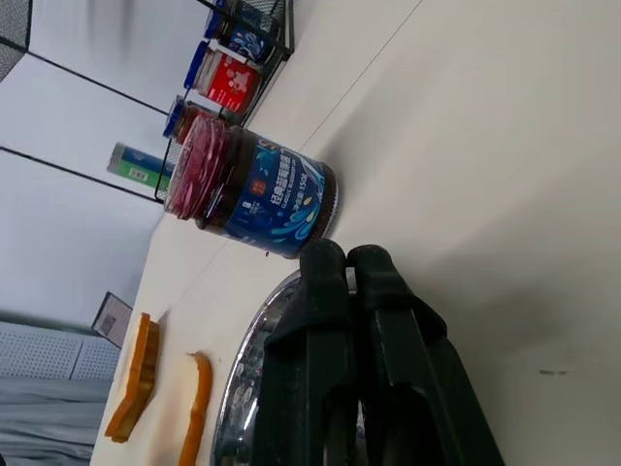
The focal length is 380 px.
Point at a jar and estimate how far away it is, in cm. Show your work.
Pixel: (250, 191)
Opposite edges: (178, 163), (332, 219)
Size in pixels = √((332 - 178)² + (219 - 163)²) = 164 px
Real size ≈ 8.7 cm
Depth = focal length · real size / size in pixels = 380 · 8.7 / 164 = 20.2 cm
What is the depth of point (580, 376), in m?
0.086
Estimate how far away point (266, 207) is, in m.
0.190
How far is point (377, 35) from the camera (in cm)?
23.6
